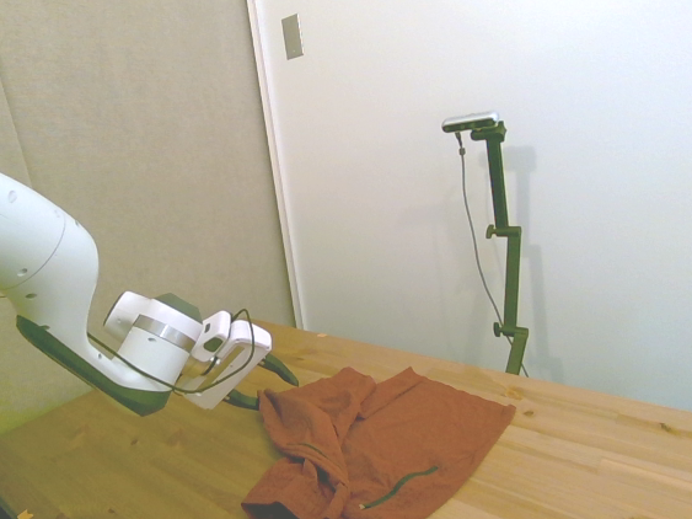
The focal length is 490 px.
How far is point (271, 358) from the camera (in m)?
0.877
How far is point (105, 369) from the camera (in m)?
0.627
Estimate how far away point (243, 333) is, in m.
0.815
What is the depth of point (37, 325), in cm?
55.2
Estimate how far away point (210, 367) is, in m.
0.836
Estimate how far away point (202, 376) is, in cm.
86.0
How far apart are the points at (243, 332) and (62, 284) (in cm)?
33.4
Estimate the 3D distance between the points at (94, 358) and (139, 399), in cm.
9.5
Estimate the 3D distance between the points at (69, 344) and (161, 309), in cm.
15.0
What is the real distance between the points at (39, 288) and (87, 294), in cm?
5.7
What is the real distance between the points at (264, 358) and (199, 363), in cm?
11.4
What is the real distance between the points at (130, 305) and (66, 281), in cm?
21.5
